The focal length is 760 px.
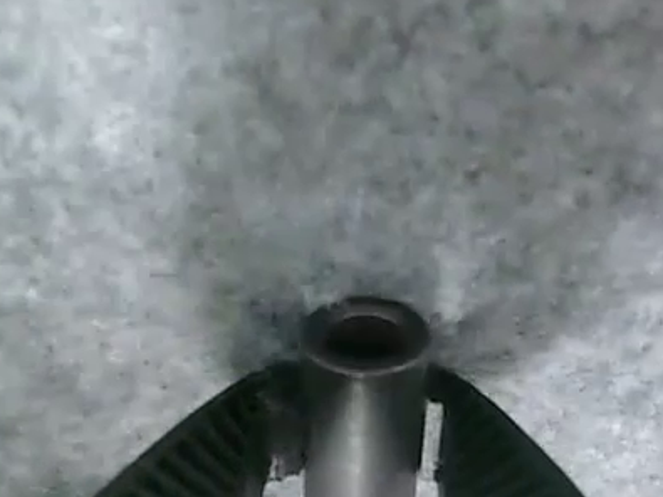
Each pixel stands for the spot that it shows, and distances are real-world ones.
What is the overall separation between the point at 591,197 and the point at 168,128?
0.063 m

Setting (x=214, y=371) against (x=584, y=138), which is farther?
(x=214, y=371)

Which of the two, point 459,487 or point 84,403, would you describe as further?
point 84,403

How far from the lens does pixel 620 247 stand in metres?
0.118

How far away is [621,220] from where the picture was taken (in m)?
0.115

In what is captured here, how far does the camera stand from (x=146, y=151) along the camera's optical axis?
4.45 inches

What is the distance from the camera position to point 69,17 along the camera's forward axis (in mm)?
103

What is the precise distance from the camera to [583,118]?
0.107 m

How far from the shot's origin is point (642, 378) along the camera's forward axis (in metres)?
0.131

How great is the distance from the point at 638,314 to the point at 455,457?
4.2cm

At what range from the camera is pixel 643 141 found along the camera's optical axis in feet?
0.356

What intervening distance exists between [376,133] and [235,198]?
0.024 m

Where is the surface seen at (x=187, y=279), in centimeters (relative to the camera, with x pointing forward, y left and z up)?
(12.5, 2.3, -0.5)

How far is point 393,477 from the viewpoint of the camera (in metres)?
0.117

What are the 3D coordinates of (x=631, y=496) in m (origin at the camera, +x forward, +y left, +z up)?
(0.146, -0.058, -0.048)

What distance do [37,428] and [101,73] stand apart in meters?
0.071

